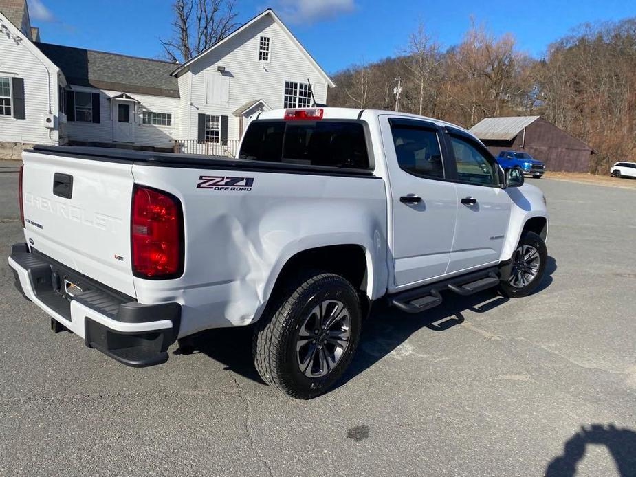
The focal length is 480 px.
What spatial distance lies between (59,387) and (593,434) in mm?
3583

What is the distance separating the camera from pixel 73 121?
26156 mm

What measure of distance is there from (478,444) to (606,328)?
302cm

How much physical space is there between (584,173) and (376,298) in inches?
2099

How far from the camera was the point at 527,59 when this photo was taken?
5916cm

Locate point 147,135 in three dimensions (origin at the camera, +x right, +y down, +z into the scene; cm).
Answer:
(-994, -603, 2794)

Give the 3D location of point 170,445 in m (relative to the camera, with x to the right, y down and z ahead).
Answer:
(-0.85, 1.19, 2.75)

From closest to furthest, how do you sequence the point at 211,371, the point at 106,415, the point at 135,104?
the point at 106,415 → the point at 211,371 → the point at 135,104

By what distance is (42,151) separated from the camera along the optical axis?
3.47m

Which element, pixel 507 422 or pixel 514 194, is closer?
pixel 507 422

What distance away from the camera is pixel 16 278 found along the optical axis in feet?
11.2

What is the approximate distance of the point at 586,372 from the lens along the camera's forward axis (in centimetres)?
403

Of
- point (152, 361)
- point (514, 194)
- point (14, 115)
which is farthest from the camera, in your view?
point (14, 115)

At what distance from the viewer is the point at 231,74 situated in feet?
91.1

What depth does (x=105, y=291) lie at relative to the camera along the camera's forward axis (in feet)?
9.12

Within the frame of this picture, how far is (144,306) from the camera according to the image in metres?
2.48

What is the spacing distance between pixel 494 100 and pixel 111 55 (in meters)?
45.9

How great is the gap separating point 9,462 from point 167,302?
117 centimetres

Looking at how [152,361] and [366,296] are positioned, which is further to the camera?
[366,296]

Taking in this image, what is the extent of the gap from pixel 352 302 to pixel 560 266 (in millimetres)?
5763

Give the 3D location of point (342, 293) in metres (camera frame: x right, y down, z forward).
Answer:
(0.17, 0.39, 3.35)

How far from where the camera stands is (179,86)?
28844 mm

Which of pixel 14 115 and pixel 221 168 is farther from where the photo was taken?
pixel 14 115
